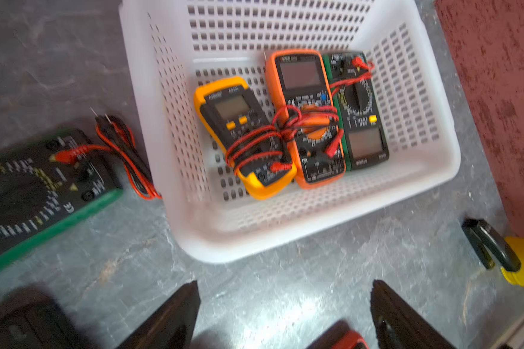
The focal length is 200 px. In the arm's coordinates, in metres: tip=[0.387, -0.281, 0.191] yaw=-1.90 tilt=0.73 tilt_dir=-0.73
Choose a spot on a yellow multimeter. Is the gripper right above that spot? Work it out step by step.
Yellow multimeter: at (228, 108)
Where the gripper would land: (238, 246)
Offset right in the image: about -0.022 m
Offset up in the image: about 0.151 m
Image right, in the arm's axes = (cos(yaw), sin(yaw)) = (cos(-1.90), sin(-1.90)) = (-0.323, -0.946)
Image up, in the arm's axes = (-sin(yaw), cos(yaw)) = (0.946, -0.323)
Move = offset right * image right + offset up * image up = -0.022 * (-0.323, -0.946) + 0.151 * (0.946, -0.323) = (0.150, -0.028) m
New position = tip + move = (0.387, -0.281) + (0.150, -0.028) = (0.537, -0.309) m
Length of the move = sqrt(0.150^2 + (-0.028)^2) = 0.153 m
Lined up (within 0.02 m)? 0.153 >= 0.02, so no
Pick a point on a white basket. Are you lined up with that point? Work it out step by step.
White basket: at (194, 42)
Where the gripper would land: (238, 246)
Offset right in the image: about -0.065 m
Offset up in the image: about 0.228 m
Image right, in the arm's axes = (cos(yaw), sin(yaw)) = (cos(-1.90), sin(-1.90)) = (-0.323, -0.946)
Image up, in the arm's axes = (-sin(yaw), cos(yaw)) = (0.946, -0.323)
Move = offset right * image right + offset up * image up = -0.065 * (-0.323, -0.946) + 0.228 * (0.946, -0.323) = (0.237, -0.012) m
New position = tip + move = (0.387, -0.281) + (0.237, -0.012) = (0.624, -0.293) m
Length of the move = sqrt(0.237^2 + (-0.012)^2) = 0.237 m
Lined up (within 0.02 m)? 0.237 >= 0.02, so no
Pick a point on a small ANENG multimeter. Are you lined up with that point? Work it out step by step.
Small ANENG multimeter: at (364, 141)
Where the gripper would land: (238, 246)
Offset right in the image: about 0.179 m
Offset up in the image: about 0.141 m
Image right, in the arm's axes = (cos(yaw), sin(yaw)) = (cos(-1.90), sin(-1.90)) = (-0.323, -0.946)
Image up, in the arm's axes = (-sin(yaw), cos(yaw)) = (0.946, -0.323)
Move = offset right * image right + offset up * image up = 0.179 * (-0.323, -0.946) + 0.141 * (0.946, -0.323) = (0.076, -0.215) m
New position = tip + move = (0.387, -0.281) + (0.076, -0.215) = (0.463, -0.496) m
Length of the move = sqrt(0.076^2 + (-0.215)^2) = 0.228 m
Lined up (within 0.02 m)? 0.228 >= 0.02, so no
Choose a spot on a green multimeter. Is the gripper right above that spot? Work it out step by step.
Green multimeter: at (51, 194)
Where the gripper would land: (238, 246)
Offset right in the image: about -0.177 m
Offset up in the image: about 0.053 m
Image right, in the arm's axes = (cos(yaw), sin(yaw)) = (cos(-1.90), sin(-1.90)) = (-0.323, -0.946)
Image up, in the arm's axes = (-sin(yaw), cos(yaw)) = (0.946, -0.323)
Move = offset right * image right + offset up * image up = -0.177 * (-0.323, -0.946) + 0.053 * (0.946, -0.323) = (0.107, 0.150) m
New position = tip + move = (0.387, -0.281) + (0.107, 0.150) = (0.494, -0.131) m
Length of the move = sqrt(0.107^2 + 0.150^2) = 0.184 m
Lined up (within 0.02 m)? 0.184 >= 0.02, so no
